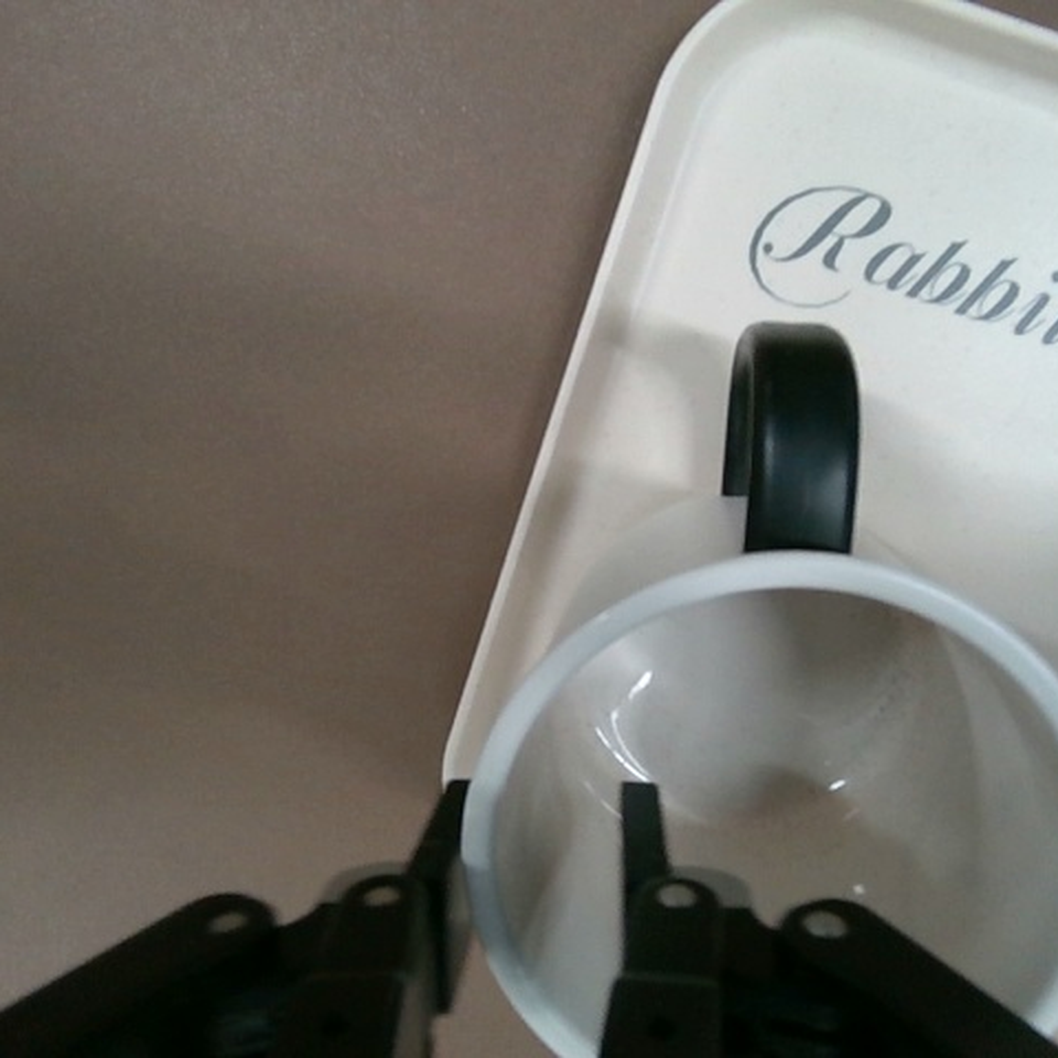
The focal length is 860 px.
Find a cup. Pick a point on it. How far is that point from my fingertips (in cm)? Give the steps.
Where the fingertips would meet: at (548, 861), depth ≈ 16.4 cm
Cup: at (851, 737), depth ≈ 20.8 cm
Ahead = object depth - fingertip depth = 20.8 - 16.4 = 4.4 cm
Right of the fingertips ≈ 7.1 cm
Down from the fingertips ≈ -1.4 cm
Straight-line distance = √(ahead² + right² + down²) = √(4.4² + 7.1² + (-1.4)²) = 8.5 cm
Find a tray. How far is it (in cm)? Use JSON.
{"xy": [1043, 230], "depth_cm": 18.2}
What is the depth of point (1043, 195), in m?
0.18
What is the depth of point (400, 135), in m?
0.19
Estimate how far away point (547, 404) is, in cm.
20.1
